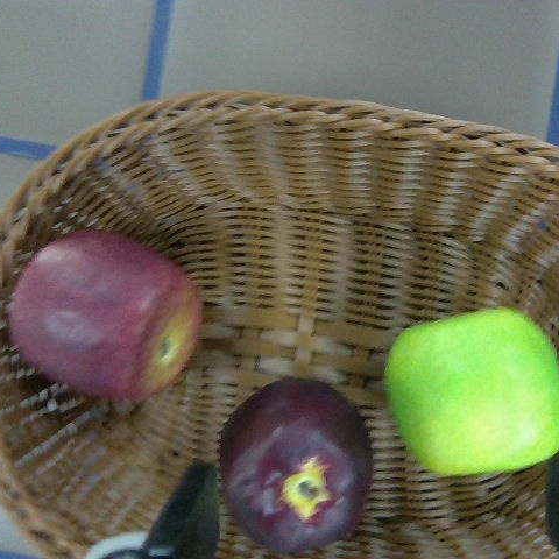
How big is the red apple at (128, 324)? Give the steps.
Physical size ≈ 8.0 cm
Edge pixels: (19, 279), (191, 351)
Size in the image = √((191 − 19)² + (351 − 279)²) = 186 px
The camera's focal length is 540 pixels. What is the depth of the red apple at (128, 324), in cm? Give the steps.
Depth = focal length × physical size ÷ size in the image = 540 × 8.0 ÷ 186 = 23.2 cm
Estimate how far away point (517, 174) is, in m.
0.258
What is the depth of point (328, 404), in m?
0.248
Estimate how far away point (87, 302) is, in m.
0.229
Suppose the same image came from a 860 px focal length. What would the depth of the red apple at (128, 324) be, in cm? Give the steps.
Depth = focal length × physical size ÷ size in the image = 860 × 8.0 ÷ 186 = 37.0 cm
